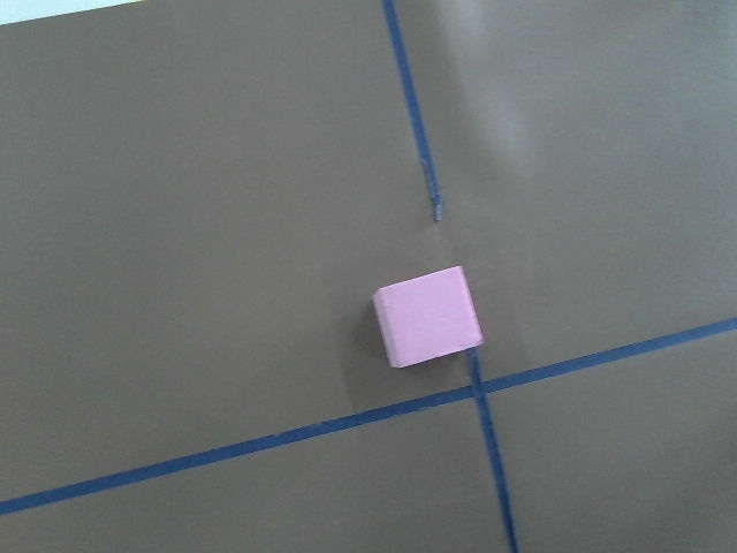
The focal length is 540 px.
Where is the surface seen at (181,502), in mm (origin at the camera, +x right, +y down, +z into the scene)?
(-144, 171, 411)

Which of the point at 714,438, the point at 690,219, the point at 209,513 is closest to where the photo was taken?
the point at 209,513

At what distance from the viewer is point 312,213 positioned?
1.491ft

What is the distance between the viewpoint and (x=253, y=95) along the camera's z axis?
0.468 metres

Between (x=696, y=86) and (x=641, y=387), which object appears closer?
(x=641, y=387)

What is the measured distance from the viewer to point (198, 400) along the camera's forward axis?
1.391 ft

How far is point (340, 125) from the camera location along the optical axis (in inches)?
18.47

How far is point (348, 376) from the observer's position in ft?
1.427

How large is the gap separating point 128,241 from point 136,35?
18.6 centimetres

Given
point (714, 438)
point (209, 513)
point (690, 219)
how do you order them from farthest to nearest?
point (690, 219), point (714, 438), point (209, 513)

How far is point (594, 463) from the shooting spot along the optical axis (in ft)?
1.434

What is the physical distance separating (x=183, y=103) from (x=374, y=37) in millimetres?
179

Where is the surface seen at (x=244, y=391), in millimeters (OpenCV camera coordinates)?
(-99, 89, 428)

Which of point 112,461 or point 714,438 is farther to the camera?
point 714,438

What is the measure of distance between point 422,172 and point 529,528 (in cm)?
30.5

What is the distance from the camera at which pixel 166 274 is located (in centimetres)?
43.8

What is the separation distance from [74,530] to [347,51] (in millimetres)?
450

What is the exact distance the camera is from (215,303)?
43.7 cm

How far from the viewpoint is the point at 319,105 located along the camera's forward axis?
0.470m

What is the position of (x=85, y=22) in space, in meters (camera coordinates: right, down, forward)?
(-0.248, -0.226, 0.467)

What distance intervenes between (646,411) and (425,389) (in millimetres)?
187

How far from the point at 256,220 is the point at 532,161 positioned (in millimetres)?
248

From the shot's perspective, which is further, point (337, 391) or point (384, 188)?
point (384, 188)
